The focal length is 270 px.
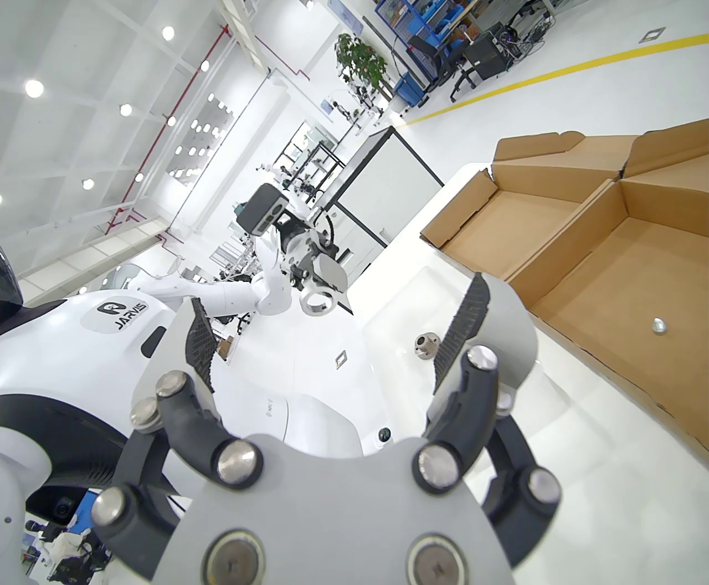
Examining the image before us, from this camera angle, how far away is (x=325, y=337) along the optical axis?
2.557 meters

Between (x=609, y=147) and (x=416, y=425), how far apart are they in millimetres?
704

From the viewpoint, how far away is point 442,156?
283.7 cm

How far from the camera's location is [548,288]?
0.391 meters

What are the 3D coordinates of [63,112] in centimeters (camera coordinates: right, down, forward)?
(-375.3, -232.9, 329.5)

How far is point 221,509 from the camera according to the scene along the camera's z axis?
0.050 metres

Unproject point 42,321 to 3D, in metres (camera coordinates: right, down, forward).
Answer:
(-0.399, 0.051, 0.335)

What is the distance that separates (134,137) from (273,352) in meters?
4.793

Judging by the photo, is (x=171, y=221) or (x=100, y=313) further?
(x=171, y=221)

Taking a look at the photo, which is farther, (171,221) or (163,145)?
(171,221)

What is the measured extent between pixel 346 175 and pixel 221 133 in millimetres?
5704

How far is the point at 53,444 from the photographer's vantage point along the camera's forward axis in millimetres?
269

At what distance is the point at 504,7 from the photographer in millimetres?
2762

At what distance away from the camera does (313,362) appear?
2.456 meters

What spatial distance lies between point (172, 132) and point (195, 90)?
938 millimetres

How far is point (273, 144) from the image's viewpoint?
556.3cm

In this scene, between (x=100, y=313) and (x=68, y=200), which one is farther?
(x=68, y=200)
